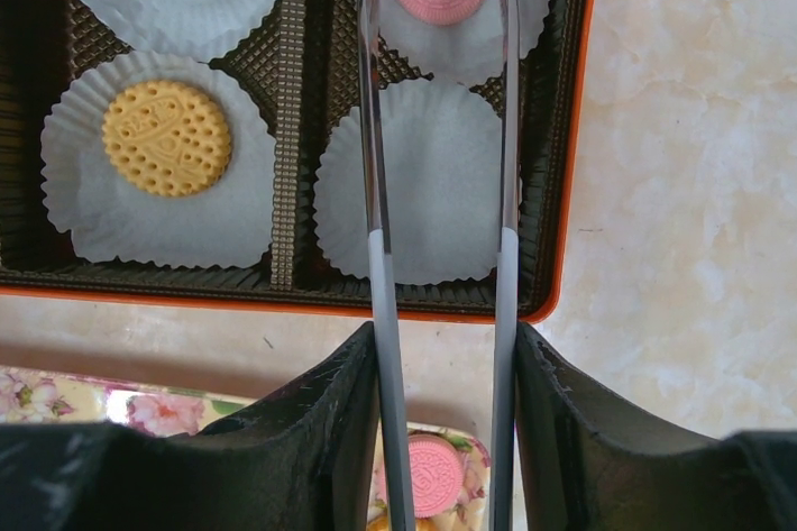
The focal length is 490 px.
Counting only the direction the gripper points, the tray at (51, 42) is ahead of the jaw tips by 0.11 m.
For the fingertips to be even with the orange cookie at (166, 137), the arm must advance 0.09 m.
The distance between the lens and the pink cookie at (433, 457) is 0.25 m.
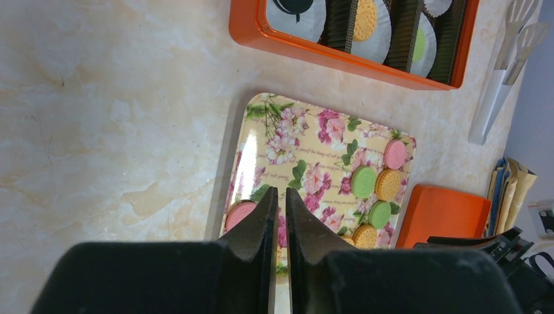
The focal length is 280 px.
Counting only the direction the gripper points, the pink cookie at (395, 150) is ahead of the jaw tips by 0.19 m.
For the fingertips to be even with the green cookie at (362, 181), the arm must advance 0.14 m.
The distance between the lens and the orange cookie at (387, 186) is 0.41 m.
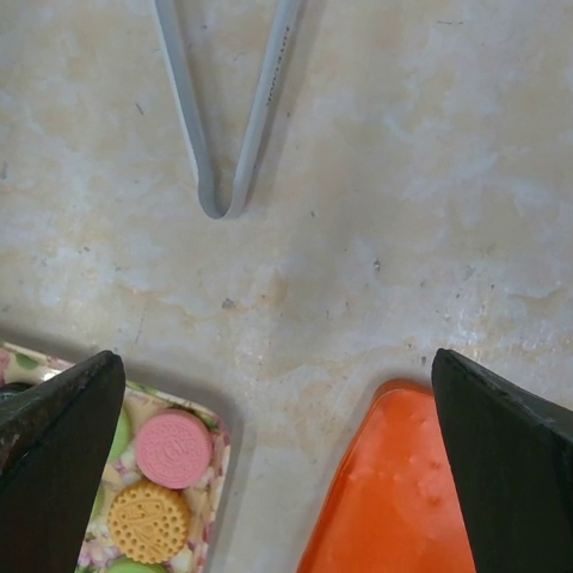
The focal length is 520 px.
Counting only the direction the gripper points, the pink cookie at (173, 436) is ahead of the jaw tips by 0.04 m.
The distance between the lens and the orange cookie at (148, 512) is 0.29 m.
